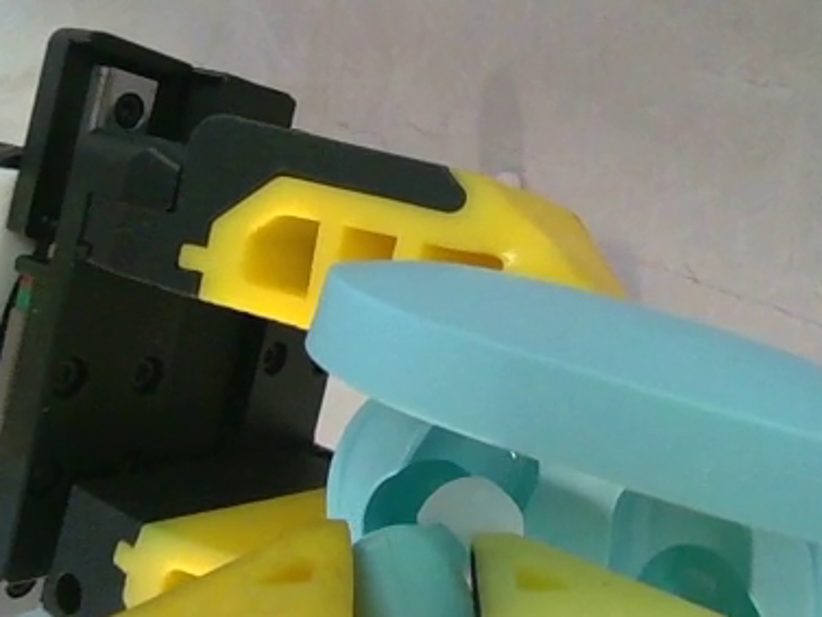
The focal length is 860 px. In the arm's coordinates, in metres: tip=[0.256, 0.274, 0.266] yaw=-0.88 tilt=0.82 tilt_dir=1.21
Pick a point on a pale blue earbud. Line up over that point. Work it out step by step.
Pale blue earbud: pixel (415, 602)
Spot straight below the gripper: (742, 488)
Offset right in the image ≈ 0.008 m, ignoring height (the point only appears left of the landing spot because of the viewpoint)
Offset up in the image ≈ 0.001 m
Image right, in the arm's axes = (cos(yaw), sin(yaw)) = (cos(-0.88), sin(-0.88)) = (0.637, -0.771)
Image up, in the arm's axes = (-sin(yaw), cos(yaw)) = (0.771, 0.637)
Move = offset right × image right + offset up × image up = 0.008 × (0.637, -0.771) + 0.001 × (0.771, 0.637) = (0.006, -0.006) m
Goal = tip + move = (0.256, 0.274) + (0.006, -0.006) = (0.262, 0.268) m
Distance to move = √(0.006² + (-0.006)²) = 0.008 m
Lined up to begin with (within 0.02 m)? 0.008 < 0.02, so yes
